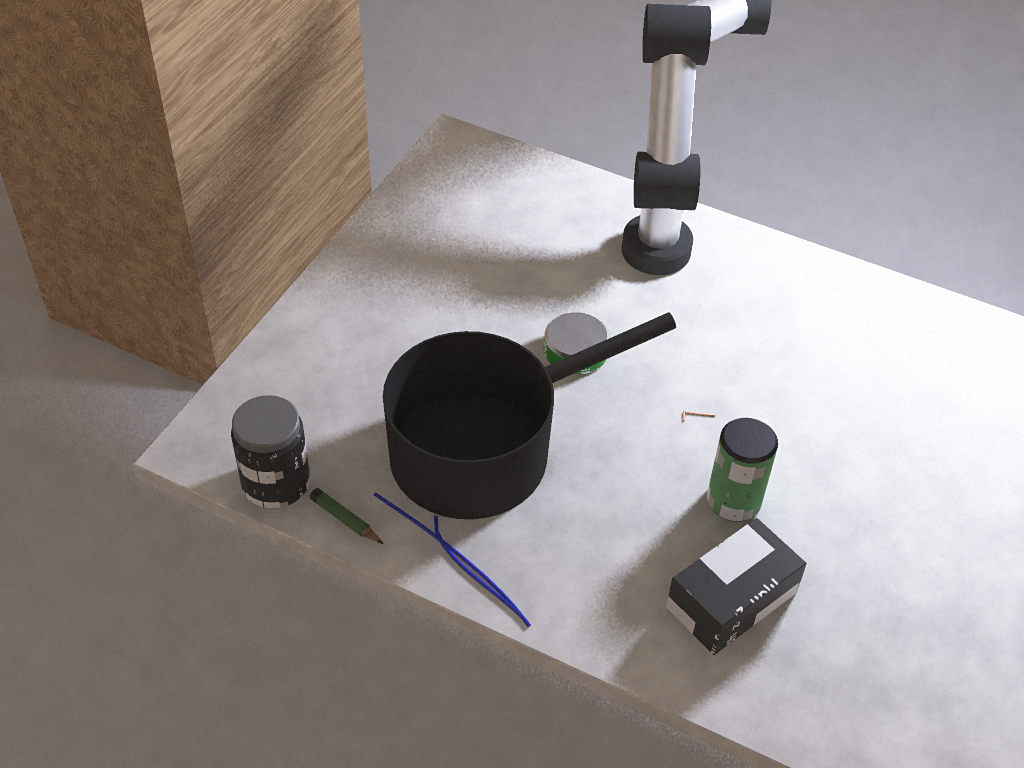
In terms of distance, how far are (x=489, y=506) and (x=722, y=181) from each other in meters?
1.71

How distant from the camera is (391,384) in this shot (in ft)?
5.36

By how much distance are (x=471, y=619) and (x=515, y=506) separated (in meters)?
0.16

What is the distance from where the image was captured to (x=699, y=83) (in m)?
3.36

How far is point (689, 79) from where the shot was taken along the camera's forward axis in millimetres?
1779

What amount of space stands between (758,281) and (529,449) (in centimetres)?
50.9

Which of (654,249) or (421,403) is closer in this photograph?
(421,403)

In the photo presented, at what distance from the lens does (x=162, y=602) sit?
2.37m

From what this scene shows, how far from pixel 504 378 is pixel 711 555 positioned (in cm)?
35.5

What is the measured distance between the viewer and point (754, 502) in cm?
160.7

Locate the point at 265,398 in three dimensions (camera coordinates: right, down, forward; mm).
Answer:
(-283, 17, 1582)

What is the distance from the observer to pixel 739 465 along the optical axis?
155.1 centimetres

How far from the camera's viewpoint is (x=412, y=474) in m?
1.60

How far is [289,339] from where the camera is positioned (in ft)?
5.93

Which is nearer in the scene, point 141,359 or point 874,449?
point 874,449

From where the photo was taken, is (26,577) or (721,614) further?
(26,577)

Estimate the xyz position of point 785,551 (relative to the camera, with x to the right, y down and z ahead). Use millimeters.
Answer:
(305, 187, 1533)

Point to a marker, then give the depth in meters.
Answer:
(343,515), 1.607 meters
